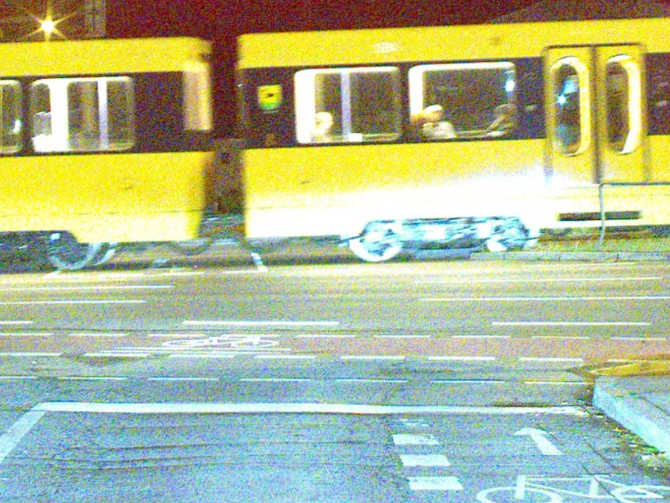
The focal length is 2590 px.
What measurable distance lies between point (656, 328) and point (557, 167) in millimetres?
13677

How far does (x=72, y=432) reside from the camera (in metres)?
14.5

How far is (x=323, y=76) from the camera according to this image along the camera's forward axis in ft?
125

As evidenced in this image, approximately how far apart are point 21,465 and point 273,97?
25500 mm

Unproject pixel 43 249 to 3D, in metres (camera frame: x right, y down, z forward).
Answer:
(-4.38, -0.03, 38.92)

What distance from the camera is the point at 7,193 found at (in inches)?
1514

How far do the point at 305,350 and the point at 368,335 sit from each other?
2.04 m

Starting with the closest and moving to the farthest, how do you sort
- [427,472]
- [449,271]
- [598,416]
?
1. [427,472]
2. [598,416]
3. [449,271]

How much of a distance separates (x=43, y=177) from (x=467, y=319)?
1448 centimetres

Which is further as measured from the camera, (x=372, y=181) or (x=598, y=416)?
(x=372, y=181)

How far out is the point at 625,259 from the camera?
35460 millimetres

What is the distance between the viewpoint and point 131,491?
12.0 metres

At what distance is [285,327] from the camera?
79.2 feet

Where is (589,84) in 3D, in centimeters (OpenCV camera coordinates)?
(370, -241, 3765)

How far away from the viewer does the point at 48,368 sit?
63.3ft

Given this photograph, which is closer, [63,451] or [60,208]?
[63,451]

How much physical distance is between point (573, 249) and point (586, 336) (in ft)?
43.7

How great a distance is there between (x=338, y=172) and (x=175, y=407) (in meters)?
21.9

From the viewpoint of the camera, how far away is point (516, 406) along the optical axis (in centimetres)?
1630

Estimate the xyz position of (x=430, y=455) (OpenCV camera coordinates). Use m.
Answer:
(0.49, 1.06, 13.51)

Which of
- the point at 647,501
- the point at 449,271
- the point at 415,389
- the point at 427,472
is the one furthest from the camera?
the point at 449,271

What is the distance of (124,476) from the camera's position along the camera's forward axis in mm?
12717

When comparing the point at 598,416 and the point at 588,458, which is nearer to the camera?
the point at 588,458
